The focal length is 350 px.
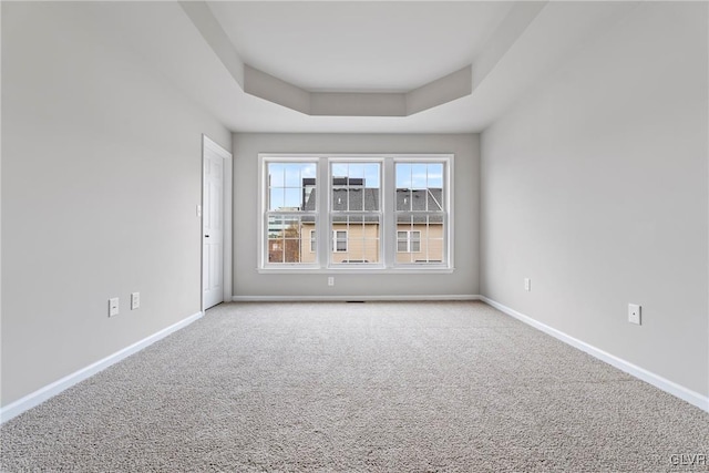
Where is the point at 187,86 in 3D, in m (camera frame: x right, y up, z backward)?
(-1.54, 1.38, -3.25)

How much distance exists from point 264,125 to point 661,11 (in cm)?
373

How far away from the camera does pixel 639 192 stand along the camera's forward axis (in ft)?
7.00

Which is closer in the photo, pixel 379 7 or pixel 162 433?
pixel 162 433

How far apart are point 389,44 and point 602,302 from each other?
104 inches

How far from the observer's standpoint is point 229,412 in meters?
1.70

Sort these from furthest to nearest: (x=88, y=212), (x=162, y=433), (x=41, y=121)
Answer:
(x=88, y=212) → (x=41, y=121) → (x=162, y=433)

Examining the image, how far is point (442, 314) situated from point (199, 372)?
2.58 metres

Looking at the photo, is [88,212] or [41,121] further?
[88,212]

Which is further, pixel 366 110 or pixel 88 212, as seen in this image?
pixel 366 110

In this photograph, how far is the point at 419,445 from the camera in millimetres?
1435

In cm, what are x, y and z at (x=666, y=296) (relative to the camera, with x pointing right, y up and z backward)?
(175, -34, -197)

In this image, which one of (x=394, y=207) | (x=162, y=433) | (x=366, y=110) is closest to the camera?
(x=162, y=433)

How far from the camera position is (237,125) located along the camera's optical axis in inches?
173

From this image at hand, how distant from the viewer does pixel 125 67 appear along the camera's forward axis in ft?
8.25

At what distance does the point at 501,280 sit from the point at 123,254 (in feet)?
12.4

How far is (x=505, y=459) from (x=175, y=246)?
10.00 ft

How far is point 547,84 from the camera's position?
10.0ft

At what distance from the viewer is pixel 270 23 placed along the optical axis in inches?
107

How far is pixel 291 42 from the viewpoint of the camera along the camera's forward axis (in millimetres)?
3000

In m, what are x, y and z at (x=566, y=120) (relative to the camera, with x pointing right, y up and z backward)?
(1.71, 0.94, -2.83)

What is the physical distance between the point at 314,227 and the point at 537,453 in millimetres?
3856

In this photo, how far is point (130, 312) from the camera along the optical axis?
2.59 m
